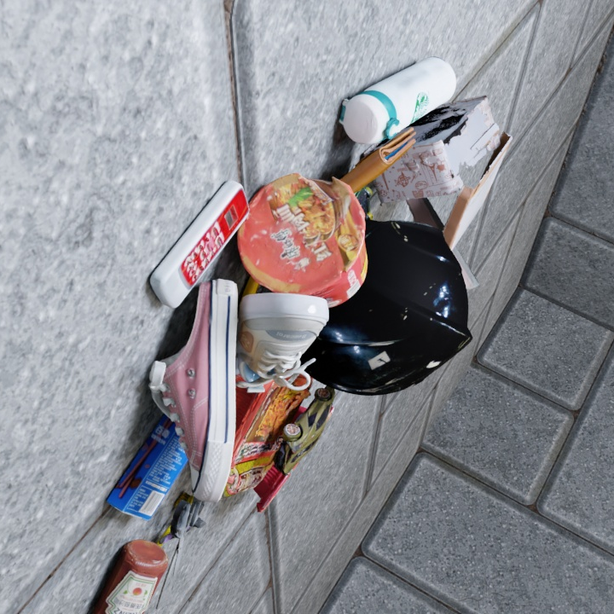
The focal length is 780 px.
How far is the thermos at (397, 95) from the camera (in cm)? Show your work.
Opposite edges: (345, 131), (454, 71)
Physical span parallel to the image plane ≈ 16.0 cm
Apparent span = √((454 − 345)² + (131 − 71)²) = 124 px
Depth = focal length × physical span / apparent span = 780 × 16.0 / 124 = 100.6 cm
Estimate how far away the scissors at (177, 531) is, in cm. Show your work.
Opposite edges: (203, 502), (154, 609)
Physical span parallel to the image plane ≈ 15.5 cm
Apparent span = √((203 − 154)² + (609 − 502)²) = 118 px
Depth = focal length × physical span / apparent span = 780 × 15.5 / 118 = 102.5 cm
